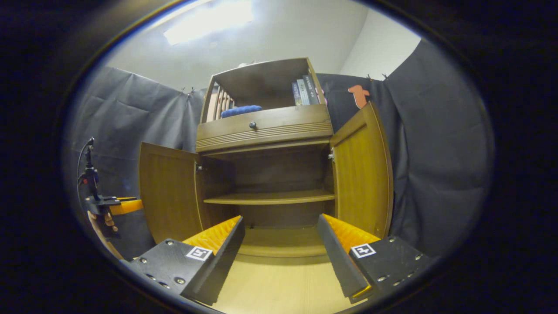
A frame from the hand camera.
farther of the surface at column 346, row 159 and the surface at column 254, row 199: the surface at column 254, row 199
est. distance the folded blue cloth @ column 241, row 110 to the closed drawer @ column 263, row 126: 158 millimeters
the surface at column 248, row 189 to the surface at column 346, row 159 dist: 687 millimeters
